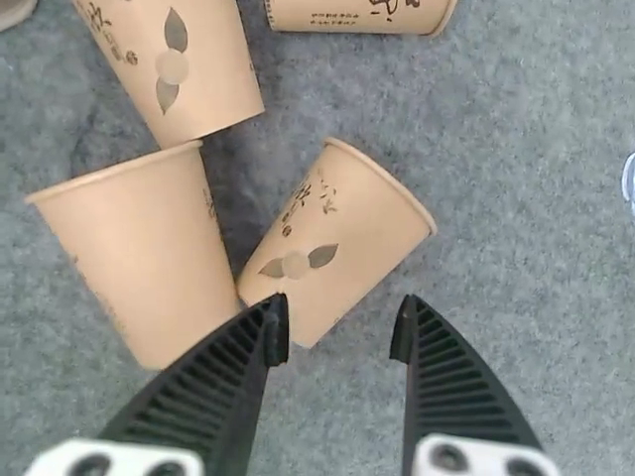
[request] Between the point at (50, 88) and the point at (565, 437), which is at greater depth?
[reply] For the point at (50, 88) versus the point at (565, 437), the deeper object is the point at (565, 437).
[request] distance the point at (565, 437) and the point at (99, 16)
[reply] The point at (565, 437) and the point at (99, 16) sit about 391 millimetres from each other.
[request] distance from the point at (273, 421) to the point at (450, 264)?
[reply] A straight line from the point at (273, 421) to the point at (450, 264) would be 147 millimetres long.
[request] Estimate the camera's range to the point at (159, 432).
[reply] The z-distance from the camera to the point at (159, 432) is 79 millimetres.
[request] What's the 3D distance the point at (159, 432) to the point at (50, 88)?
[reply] The direct distance between the point at (159, 432) and the point at (50, 88) works out to 201 millimetres.
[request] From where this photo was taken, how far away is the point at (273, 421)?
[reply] Seen from the camera, the point at (273, 421) lies at a depth of 263 millimetres.
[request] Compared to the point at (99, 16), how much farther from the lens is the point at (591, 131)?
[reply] The front-to-back separation from the point at (99, 16) back to the point at (591, 131) is 145 millimetres.
